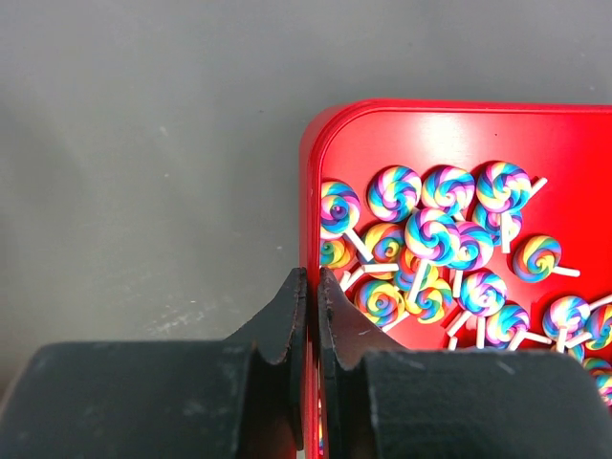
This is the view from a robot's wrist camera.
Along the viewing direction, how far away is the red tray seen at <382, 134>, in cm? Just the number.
17.2

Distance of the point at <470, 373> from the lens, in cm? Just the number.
3.2

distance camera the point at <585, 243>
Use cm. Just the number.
19.8

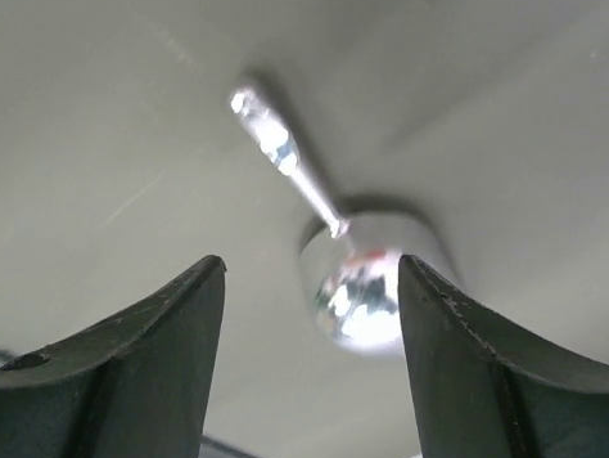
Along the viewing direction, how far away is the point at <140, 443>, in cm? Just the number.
8.5

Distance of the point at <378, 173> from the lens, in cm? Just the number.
18.6

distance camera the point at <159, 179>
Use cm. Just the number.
18.5

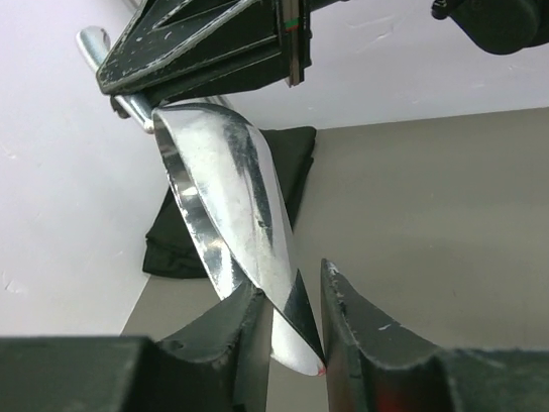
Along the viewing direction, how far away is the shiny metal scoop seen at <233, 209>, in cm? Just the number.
13.3

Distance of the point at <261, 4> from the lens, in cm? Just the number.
16.7

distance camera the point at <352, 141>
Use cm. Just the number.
59.7

